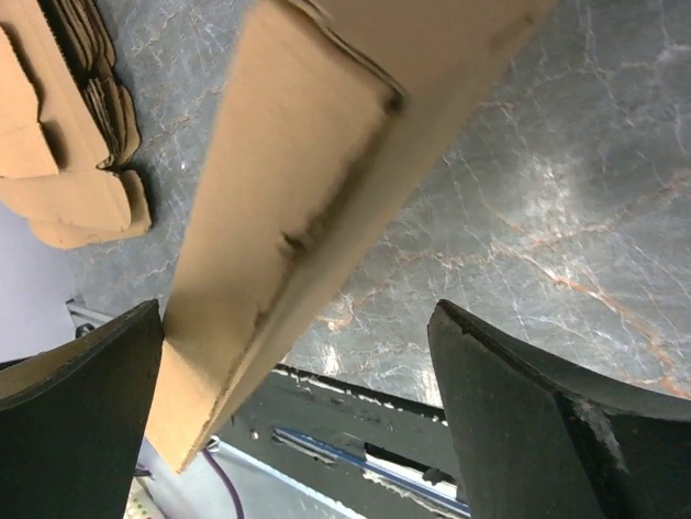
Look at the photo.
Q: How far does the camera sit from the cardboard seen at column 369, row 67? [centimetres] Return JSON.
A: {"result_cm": 7.4}
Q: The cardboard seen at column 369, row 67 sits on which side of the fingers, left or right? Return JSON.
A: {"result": "right"}
